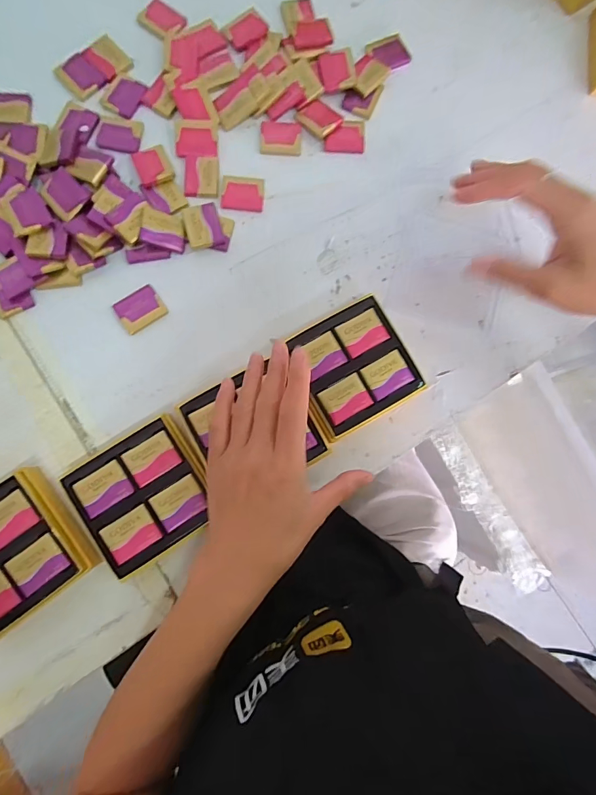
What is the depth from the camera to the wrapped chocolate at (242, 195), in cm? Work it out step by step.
Opposite edges: (220, 195), (264, 195)
True size across the line of sight ≈ 4.1 cm
Apparent size = 264 − 220 = 44 px
Focal length ≈ 390 px
Depth = focal length × true size / apparent size = 390 × 4.1 / 44 = 36.3 cm
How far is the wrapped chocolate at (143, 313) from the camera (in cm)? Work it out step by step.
Opposite edges: (119, 322), (160, 297)
True size across the line of sight ≈ 4.3 cm
Apparent size = √((160 − 119)² + (322 − 297)²) = 48 px
Depth = focal length × true size / apparent size = 390 × 4.3 / 48 = 34.9 cm
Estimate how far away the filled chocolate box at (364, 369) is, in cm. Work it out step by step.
Opposite edges: (312, 405), (408, 351)
True size across the line of sight ≈ 9.8 cm
Apparent size = √((408 − 312)² + (405 − 351)²) = 110 px
Depth = focal length × true size / apparent size = 390 × 9.8 / 110 = 34.7 cm
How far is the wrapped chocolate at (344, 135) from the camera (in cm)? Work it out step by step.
Opposite edges: (323, 141), (365, 141)
True size across the line of sight ≈ 4.1 cm
Apparent size = 365 − 323 = 42 px
Depth = focal length × true size / apparent size = 390 × 4.1 / 42 = 38.1 cm
